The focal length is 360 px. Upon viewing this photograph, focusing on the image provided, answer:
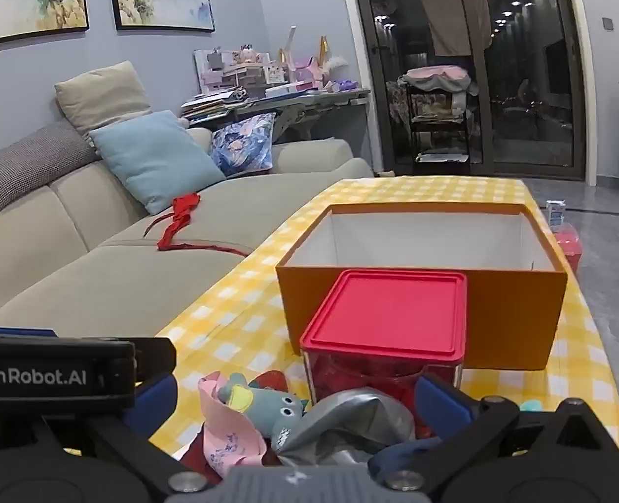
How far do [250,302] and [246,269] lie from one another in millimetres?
123

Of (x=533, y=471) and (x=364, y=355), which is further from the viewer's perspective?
(x=364, y=355)

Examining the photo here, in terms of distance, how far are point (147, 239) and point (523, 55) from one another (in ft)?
8.993

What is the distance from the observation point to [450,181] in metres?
1.004

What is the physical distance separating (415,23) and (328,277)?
272.7cm

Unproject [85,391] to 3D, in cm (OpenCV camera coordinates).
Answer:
(-5.5, 3.3, 7.3)

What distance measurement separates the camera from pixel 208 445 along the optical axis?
10.63 inches

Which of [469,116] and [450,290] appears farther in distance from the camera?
[469,116]

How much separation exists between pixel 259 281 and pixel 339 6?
2595mm

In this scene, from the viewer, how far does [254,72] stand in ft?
6.654

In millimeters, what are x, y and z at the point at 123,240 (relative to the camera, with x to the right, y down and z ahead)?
(-540, -41, 981)

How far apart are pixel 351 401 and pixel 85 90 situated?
149.3 cm

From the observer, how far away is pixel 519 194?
2.775 ft

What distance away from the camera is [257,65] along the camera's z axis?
203.7cm

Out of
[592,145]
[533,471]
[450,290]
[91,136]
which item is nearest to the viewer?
[533,471]

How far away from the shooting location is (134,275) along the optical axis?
729mm

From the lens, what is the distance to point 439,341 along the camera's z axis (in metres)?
0.232

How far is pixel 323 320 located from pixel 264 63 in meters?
2.264

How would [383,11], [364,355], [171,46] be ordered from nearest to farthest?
[364,355] < [171,46] < [383,11]

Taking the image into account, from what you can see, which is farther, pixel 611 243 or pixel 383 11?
pixel 383 11

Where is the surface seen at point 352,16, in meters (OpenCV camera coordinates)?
(0.328, -1.760, 2.333)

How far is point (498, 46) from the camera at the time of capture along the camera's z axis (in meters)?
2.158

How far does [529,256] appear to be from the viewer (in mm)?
418
